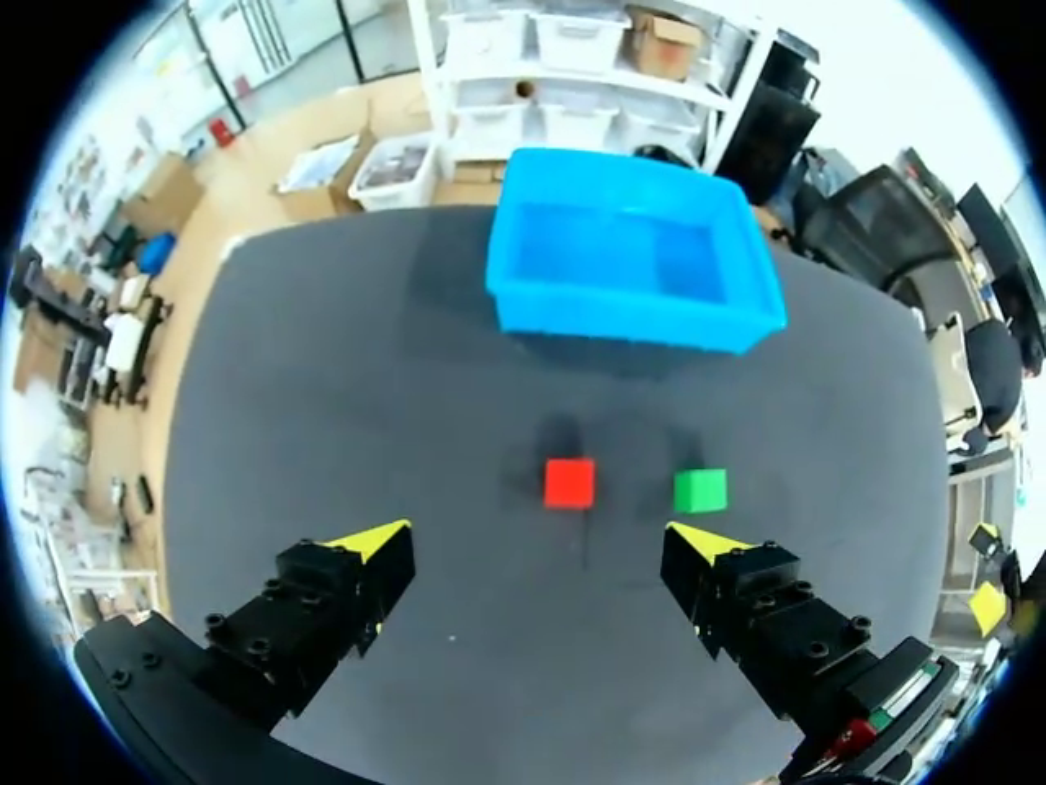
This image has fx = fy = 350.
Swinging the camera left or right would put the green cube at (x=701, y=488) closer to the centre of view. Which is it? Right.
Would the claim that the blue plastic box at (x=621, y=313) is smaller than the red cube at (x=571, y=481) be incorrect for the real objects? Yes.
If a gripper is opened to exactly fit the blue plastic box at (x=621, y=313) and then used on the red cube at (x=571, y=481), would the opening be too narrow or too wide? Too wide.
